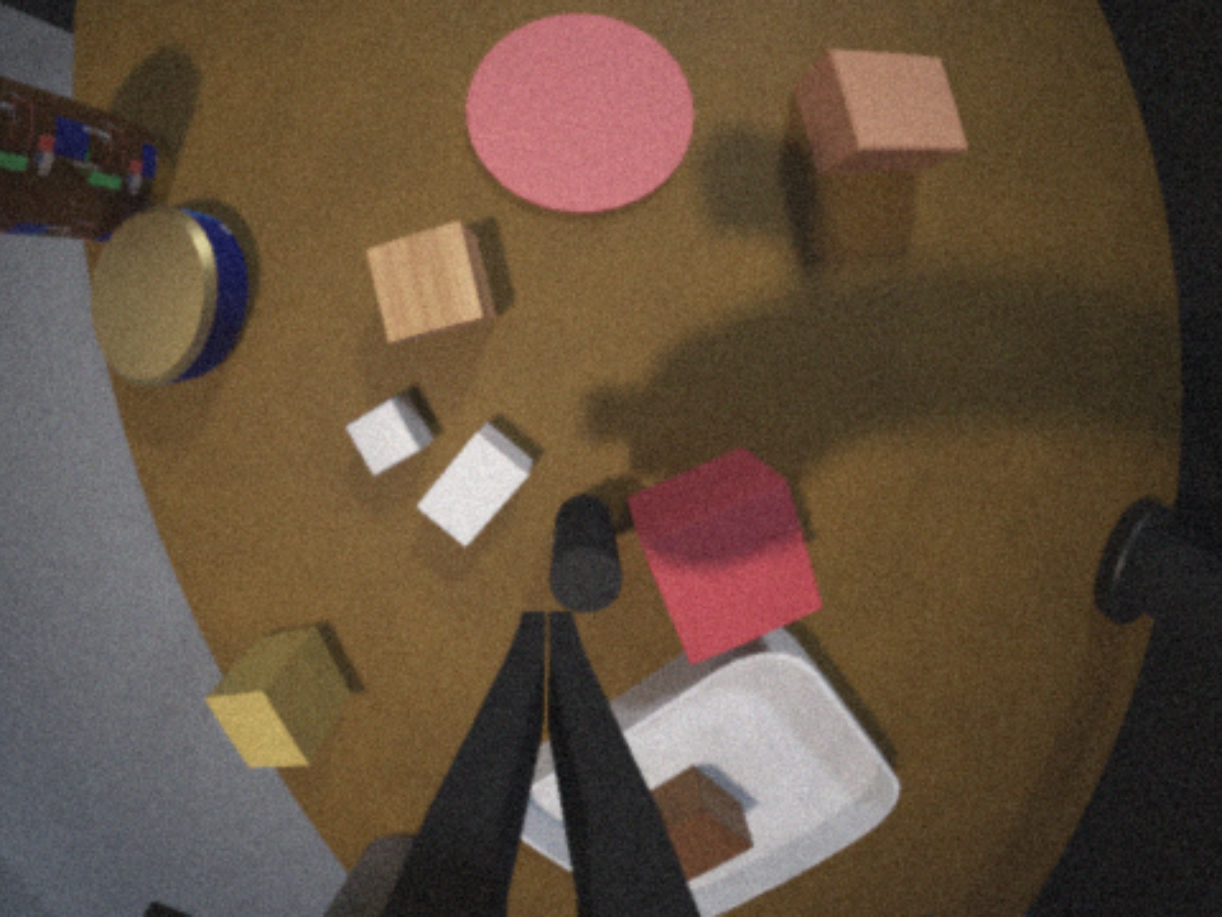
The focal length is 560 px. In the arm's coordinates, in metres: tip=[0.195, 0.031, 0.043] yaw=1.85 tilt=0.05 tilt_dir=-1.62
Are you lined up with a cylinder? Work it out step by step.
Cylinder: pixel (584, 556)
Going straight down, the gripper lands at: (561, 491)
Offset right in the image ≈ 0.010 m
Offset up in the image ≈ -0.005 m
Image right, in the arm's axes = (cos(yaw), sin(yaw)) = (cos(1.85), sin(1.85)) = (-0.276, 0.961)
Image up, in the arm's axes = (-sin(yaw), cos(yaw)) = (-0.961, -0.276)
Move = offset right × image right + offset up × image up = 0.010 × (-0.276, 0.961) + (-0.005) × (-0.961, -0.276) = (0.002, 0.011) m
New position = tip + move = (0.195, 0.031) + (0.002, 0.011) = (0.197, 0.042) m
Distance to move = √(0.002² + 0.011²) = 0.011 m
Lined up (within 0.02 m)? 0.011 < 0.02, so yes
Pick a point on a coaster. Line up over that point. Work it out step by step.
Coaster: pixel (579, 113)
Going straight down, the gripper lands at: (561, 491)
Offset right in the image ≈ 0.007 m
Offset up in the image ≈ 0.165 m
Image right, in the arm's axes = (cos(yaw), sin(yaw)) = (cos(1.85), sin(1.85)) = (-0.276, 0.961)
Image up, in the arm's axes = (-sin(yaw), cos(yaw)) = (-0.961, -0.276)
Move = offset right × image right + offset up × image up = 0.007 × (-0.276, 0.961) + 0.165 × (-0.961, -0.276) = (-0.160, -0.039) m
New position = tip + move = (0.195, 0.031) + (-0.160, -0.039) = (0.035, -0.008) m
Distance to move = √((-0.160)² + (-0.039)²) = 0.165 m
Lined up to begin with (within 0.02 m)? 0.165 ≥ 0.02, so no
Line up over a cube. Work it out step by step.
Cube: pixel (431, 284)
Going straight down, the gripper lands at: (561, 491)
Offset right in the image ≈ -0.047 m
Offset up in the image ≈ 0.087 m
Image right, in the arm's axes = (cos(yaw), sin(yaw)) = (cos(1.85), sin(1.85)) = (-0.276, 0.961)
Image up, in the arm's axes = (-sin(yaw), cos(yaw)) = (-0.961, -0.276)
Move = offset right × image right + offset up × image up = -0.047 × (-0.276, 0.961) + 0.087 × (-0.961, -0.276) = (-0.071, -0.069) m
New position = tip + move = (0.195, 0.031) + (-0.071, -0.069) = (0.124, -0.038) m
Distance to move = √((-0.071)² + (-0.069)²) = 0.099 m
Lined up to begin with (within 0.02 m)? 0.099 ≥ 0.02, so no
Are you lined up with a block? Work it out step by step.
Block: pixel (477, 485)
Going straight down, the gripper lands at: (561, 491)
Offset right in the image ≈ -0.033 m
Offset up in the image ≈ 0.009 m
Image right, in the arm's axes = (cos(yaw), sin(yaw)) = (cos(1.85), sin(1.85)) = (-0.276, 0.961)
Image up, in the arm's axes = (-sin(yaw), cos(yaw)) = (-0.961, -0.276)
Move = offset right × image right + offset up × image up = -0.033 × (-0.276, 0.961) + 0.009 × (-0.961, -0.276) = (0.000, -0.034) m
New position = tip + move = (0.195, 0.031) + (0.000, -0.034) = (0.195, -0.003) m
Distance to move = √(0.000² + (-0.034)²) = 0.034 m
Lined up (within 0.02 m)? 0.034 ≥ 0.02, so no
